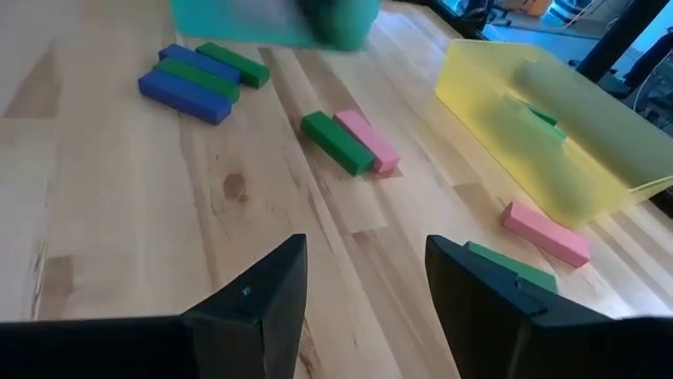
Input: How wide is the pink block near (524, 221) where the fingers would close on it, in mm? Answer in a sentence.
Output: To fit around the pink block near (524, 221), the fingers should spread 25 millimeters.
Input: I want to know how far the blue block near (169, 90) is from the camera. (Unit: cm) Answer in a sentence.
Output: The z-distance from the camera to the blue block near (169, 90) is 29 centimeters.
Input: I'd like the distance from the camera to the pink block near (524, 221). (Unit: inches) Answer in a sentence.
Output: The camera sees the pink block near (524, 221) at a depth of 12 inches.
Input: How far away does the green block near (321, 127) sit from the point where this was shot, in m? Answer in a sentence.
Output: The green block near (321, 127) lies at roughly 0.31 meters from the camera.
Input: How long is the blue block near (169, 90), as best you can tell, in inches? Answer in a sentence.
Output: Lengthwise, the blue block near (169, 90) comes in at around 3 inches.
